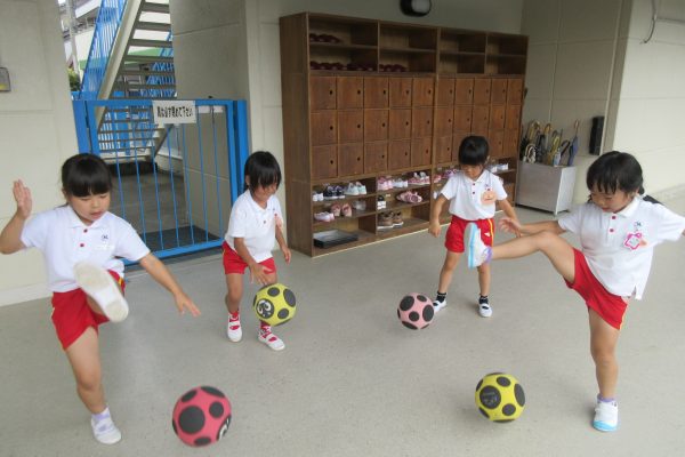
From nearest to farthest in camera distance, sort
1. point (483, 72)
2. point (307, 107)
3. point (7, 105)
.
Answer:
point (7, 105) < point (307, 107) < point (483, 72)

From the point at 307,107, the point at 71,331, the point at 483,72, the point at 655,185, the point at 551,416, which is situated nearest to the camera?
the point at 71,331

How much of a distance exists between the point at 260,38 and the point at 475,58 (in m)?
2.74

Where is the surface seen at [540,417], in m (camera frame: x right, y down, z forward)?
(0.92, 0.88, 2.28)

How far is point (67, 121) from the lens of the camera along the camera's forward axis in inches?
139

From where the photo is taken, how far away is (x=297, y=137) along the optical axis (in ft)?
14.6

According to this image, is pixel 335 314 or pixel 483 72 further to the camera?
pixel 483 72

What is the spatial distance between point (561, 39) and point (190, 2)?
454 cm

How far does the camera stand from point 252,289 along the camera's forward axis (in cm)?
380

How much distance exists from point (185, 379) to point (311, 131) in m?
2.47

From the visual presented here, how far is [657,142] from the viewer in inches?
274

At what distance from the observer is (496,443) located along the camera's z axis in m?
2.12

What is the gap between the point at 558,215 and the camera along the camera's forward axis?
6.23 m

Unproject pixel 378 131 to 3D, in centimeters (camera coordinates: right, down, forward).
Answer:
(36, -96, 488)

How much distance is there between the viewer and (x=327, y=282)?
397 centimetres

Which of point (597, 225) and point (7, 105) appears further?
point (7, 105)

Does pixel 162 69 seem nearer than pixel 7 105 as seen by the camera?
No

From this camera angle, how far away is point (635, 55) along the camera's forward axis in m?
5.96

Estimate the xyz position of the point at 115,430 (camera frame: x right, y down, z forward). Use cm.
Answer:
(-99, 88, 215)

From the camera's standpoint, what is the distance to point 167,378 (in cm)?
260

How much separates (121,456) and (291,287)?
1.95 meters

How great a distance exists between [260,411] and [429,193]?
3683 millimetres

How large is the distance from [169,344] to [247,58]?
251 centimetres
